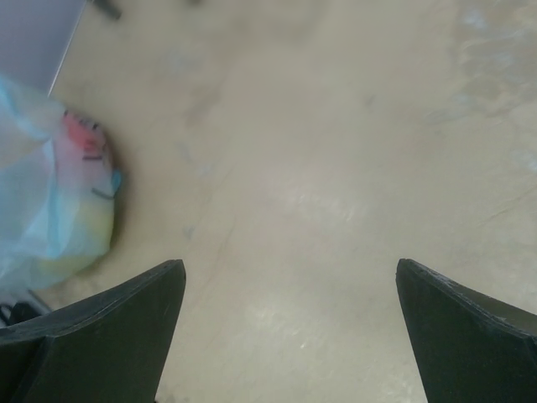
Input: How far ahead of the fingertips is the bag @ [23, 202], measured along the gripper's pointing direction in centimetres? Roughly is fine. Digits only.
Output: 18
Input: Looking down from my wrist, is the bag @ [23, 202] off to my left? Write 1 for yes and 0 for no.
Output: 1
